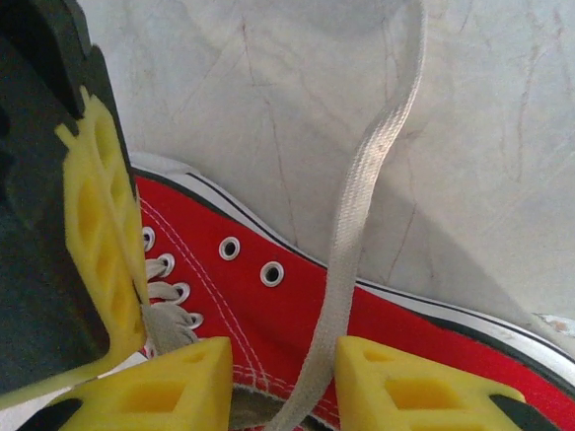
Q1. Looking at this photo, is the spot at pixel column 537, row 430 or the spot seen at column 559, row 323 farther from where the picture was taken?
A1. the spot seen at column 559, row 323

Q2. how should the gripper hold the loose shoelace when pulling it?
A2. Pinch it firmly between the fingers and pull slowly so it doesn't slip out.

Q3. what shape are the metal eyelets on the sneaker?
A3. They're round rings with a hole in the middle.

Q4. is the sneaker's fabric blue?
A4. No, the fabric is red.

Q5. I need to know which is nearer the camera, the spot at pixel column 187, row 183 or the spot at pixel column 134, row 94.
A5. the spot at pixel column 187, row 183

Q6. Which is at a greater distance from the camera, the spot at pixel column 411, row 423 or the spot at pixel column 241, row 243?
A6. the spot at pixel column 241, row 243

